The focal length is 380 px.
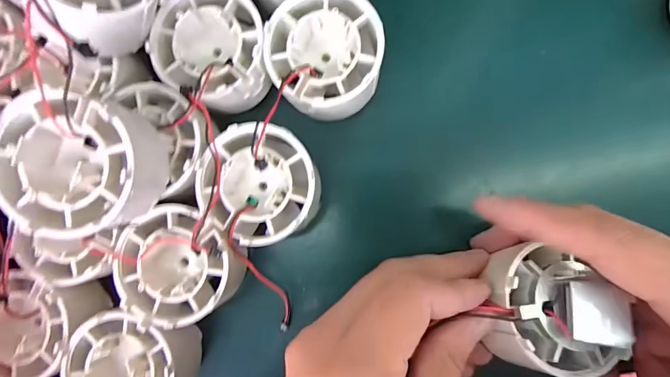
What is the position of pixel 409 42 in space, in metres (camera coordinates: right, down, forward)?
(0.052, -0.102, 0.273)

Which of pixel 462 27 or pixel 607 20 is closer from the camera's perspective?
pixel 607 20

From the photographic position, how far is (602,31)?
0.240 metres

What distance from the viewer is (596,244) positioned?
0.411 ft

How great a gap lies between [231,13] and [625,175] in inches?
9.80

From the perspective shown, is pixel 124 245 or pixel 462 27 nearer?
pixel 124 245

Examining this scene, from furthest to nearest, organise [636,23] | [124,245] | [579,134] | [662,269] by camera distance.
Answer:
[579,134]
[636,23]
[124,245]
[662,269]

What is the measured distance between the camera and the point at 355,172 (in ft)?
0.879

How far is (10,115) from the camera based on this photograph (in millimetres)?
132

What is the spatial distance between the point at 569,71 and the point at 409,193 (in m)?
0.131

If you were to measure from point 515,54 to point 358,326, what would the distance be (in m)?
0.231

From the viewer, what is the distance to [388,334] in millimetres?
119

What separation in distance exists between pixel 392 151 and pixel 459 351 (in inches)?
6.74

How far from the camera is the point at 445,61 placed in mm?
279

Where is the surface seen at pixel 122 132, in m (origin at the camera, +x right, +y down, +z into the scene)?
(-0.073, -0.019, 0.130)

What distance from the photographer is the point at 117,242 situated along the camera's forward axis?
0.166 m

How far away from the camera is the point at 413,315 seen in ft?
0.403

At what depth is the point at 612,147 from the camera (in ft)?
0.814

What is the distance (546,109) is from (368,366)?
23.5 centimetres

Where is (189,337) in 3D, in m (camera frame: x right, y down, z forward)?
(-0.070, 0.073, 0.181)

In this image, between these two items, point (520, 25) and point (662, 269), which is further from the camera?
point (520, 25)

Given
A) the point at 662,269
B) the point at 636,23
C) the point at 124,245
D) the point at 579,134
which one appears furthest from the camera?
the point at 579,134

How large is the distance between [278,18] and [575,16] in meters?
0.192
